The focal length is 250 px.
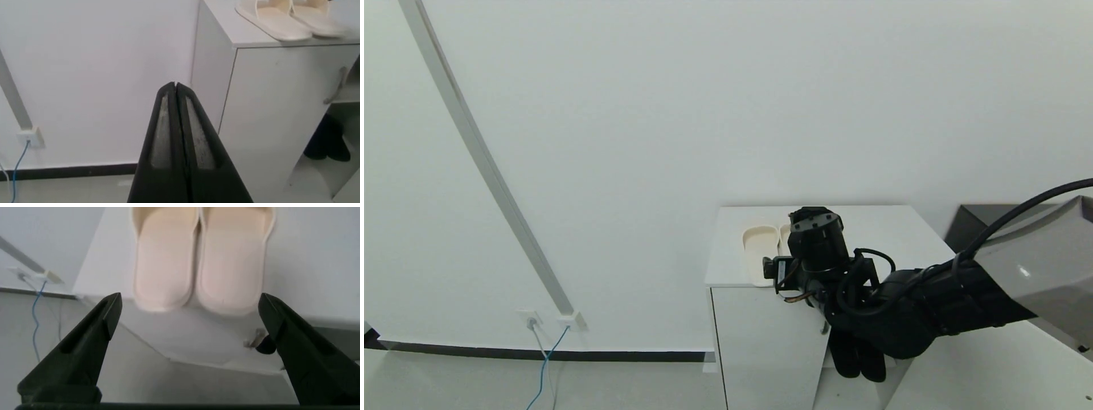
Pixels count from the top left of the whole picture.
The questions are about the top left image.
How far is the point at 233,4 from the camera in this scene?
50.0 centimetres

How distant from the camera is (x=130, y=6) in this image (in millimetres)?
540

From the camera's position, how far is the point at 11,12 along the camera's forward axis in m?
0.50

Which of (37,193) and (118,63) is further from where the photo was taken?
(37,193)

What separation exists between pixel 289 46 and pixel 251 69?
0.06m

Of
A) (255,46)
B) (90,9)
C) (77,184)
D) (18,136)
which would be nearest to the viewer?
(255,46)

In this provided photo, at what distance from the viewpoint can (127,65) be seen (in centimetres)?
62.3

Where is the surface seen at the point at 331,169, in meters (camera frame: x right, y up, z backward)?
(0.431, -0.195, -0.770)

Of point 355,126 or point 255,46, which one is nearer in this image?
point 255,46

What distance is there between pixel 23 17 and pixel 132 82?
28.7 centimetres

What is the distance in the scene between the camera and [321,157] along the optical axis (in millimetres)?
668

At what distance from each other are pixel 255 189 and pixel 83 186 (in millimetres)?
551

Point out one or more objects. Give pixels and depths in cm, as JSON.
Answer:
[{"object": "handle", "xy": [342, 81], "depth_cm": 45.0}, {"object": "cream slippers", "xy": [292, 13], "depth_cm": 44.0}, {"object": "cabinet", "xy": [272, 115], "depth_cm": 48.1}]

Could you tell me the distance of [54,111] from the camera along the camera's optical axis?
2.198ft

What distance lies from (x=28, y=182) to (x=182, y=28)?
72.6 centimetres

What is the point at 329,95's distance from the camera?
1.558ft

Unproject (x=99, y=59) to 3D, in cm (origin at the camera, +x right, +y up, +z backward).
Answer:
(-19.7, 10.1, -60.0)

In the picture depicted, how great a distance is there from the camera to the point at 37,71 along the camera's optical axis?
58.9 centimetres
